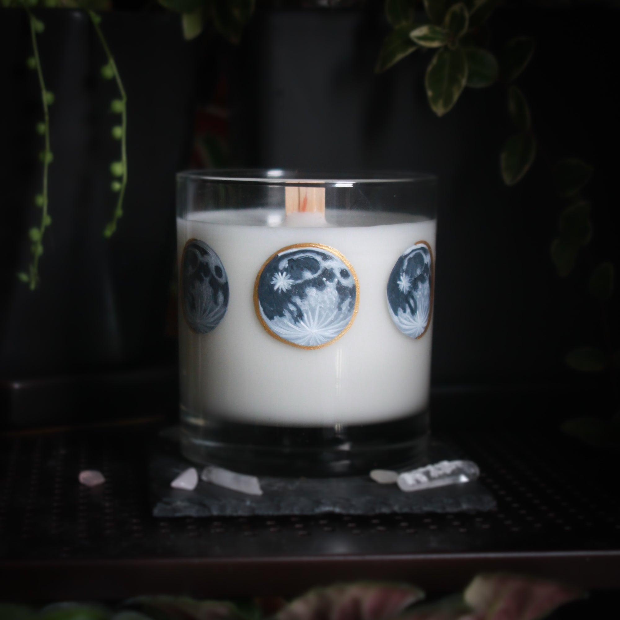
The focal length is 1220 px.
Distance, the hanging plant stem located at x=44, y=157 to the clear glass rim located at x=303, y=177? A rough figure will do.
The actual distance between the hanging plant stem located at x=44, y=157 and the clear glass rim located at x=303, y=177 is close to 9 centimeters.
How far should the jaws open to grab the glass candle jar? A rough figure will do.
The real width of the glass candle jar is roughly 8 centimeters.
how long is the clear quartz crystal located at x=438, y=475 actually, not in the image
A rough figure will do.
A ruler laid along the clear quartz crystal located at x=438, y=475 would read about 3 centimeters.
